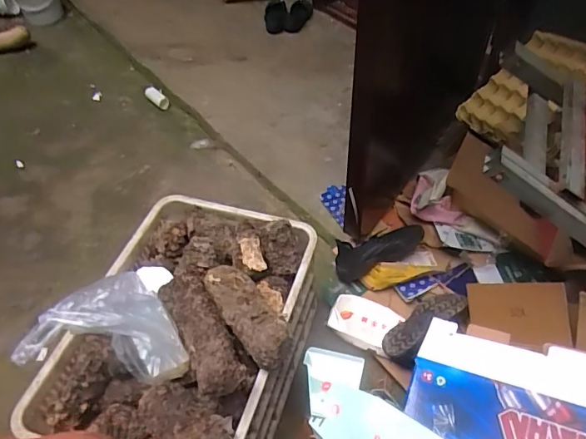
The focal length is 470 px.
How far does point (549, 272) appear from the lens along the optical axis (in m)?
1.090

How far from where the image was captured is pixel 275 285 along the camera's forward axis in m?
1.009

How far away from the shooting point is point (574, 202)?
72.3cm

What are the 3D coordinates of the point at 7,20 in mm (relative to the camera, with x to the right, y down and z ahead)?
(-1307, -915, 2258)

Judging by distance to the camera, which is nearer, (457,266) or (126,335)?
(126,335)

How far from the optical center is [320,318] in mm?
1266

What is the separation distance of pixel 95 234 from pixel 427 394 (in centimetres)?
106.3

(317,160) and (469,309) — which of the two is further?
(317,160)

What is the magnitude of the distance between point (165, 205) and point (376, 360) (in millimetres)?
644

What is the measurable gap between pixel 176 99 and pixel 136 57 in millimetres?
375

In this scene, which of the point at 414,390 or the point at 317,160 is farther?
the point at 317,160

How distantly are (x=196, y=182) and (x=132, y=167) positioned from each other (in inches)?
9.81

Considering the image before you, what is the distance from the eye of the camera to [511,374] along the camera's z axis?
87.9 centimetres

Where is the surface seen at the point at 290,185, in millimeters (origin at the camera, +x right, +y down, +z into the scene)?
(-5, -113, 1588)

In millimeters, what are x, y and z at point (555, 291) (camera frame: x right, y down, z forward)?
(504, 138, 875)

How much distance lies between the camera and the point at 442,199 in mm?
1267

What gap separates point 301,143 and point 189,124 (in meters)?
0.475

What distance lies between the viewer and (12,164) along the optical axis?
168.0 centimetres

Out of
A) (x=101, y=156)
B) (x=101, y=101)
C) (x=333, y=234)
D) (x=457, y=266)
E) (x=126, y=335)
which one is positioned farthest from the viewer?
(x=101, y=101)

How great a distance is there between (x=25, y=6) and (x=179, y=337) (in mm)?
2080

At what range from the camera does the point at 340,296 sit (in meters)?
1.209

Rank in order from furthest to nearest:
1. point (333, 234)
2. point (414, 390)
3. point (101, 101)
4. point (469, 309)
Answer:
1. point (101, 101)
2. point (333, 234)
3. point (469, 309)
4. point (414, 390)

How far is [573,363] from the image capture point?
827 millimetres
